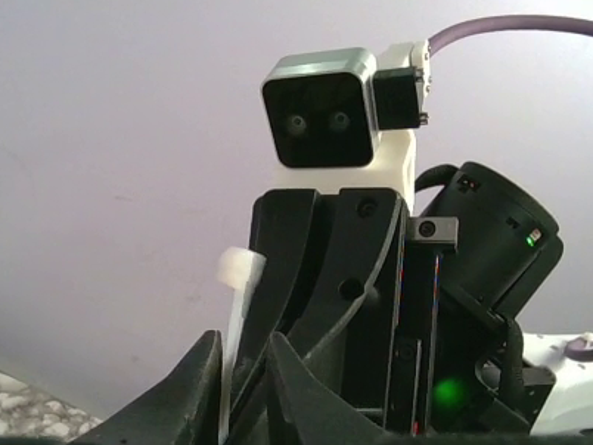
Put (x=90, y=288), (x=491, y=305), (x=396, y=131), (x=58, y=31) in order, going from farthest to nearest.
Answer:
1. (x=90, y=288)
2. (x=58, y=31)
3. (x=491, y=305)
4. (x=396, y=131)

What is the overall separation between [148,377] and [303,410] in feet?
2.43

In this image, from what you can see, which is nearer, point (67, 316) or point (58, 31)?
point (58, 31)

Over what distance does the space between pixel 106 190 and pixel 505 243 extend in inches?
22.68

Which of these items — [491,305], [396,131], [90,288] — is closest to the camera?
[396,131]

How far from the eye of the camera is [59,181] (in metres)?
0.73

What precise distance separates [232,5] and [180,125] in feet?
0.50

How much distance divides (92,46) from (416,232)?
1.987 ft

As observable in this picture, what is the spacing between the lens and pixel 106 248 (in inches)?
29.41

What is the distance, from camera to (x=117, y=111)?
0.71 metres

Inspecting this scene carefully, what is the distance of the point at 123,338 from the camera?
0.77 meters

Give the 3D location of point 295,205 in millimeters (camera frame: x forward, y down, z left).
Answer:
(215, -6, 1)

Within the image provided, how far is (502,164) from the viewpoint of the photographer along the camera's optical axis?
0.71 meters

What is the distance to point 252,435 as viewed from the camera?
144 millimetres

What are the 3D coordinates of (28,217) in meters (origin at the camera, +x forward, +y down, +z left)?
(0.743, -0.007, 0.355)

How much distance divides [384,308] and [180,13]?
586mm

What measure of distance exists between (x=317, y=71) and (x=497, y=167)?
541mm

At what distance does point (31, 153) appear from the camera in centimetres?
72.7

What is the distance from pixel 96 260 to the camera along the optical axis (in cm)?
75.0

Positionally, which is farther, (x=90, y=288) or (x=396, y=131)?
(x=90, y=288)

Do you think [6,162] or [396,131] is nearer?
[396,131]

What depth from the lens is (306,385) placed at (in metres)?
0.10

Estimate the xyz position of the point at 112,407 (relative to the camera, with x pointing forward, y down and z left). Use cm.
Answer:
(78.4, 26.3, 26.1)
